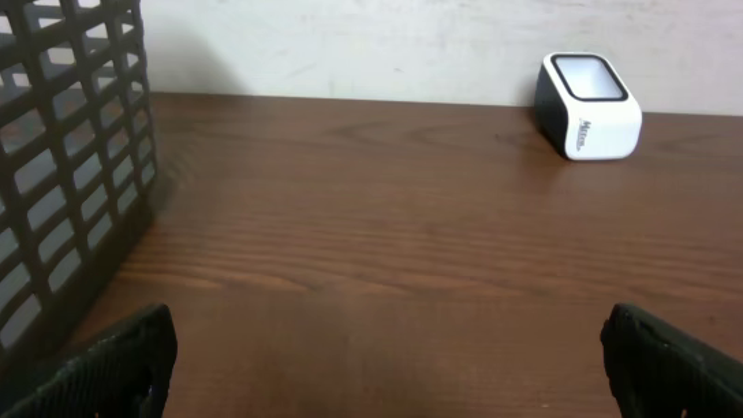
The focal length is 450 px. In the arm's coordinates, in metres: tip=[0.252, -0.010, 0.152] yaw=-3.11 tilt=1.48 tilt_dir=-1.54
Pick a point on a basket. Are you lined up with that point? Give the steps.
Basket: at (49, 140)
Going straight down, the gripper lands: below the picture
Gap right in the picture ~ -0.172 m
Gap up in the picture ~ 0.139 m
Picture right, in the arm's axes = (cos(yaw), sin(yaw)) = (cos(-3.11), sin(-3.11)) = (-1.000, -0.032)
Picture up, in the arm's axes = (-sin(yaw), cos(yaw)) = (0.032, -1.000)
Move = gap right * picture right + gap up * picture up = -0.172 * (-1.000, -0.032) + 0.139 * (0.032, -1.000) = (0.176, -0.133) m
New position = tip + move = (0.252, -0.010) + (0.176, -0.133) = (0.428, -0.143) m
Length of the move = sqrt(0.176**2 + (-0.133)**2) = 0.221 m
Lined up (within 0.02 m)? 0.221 >= 0.02, so no
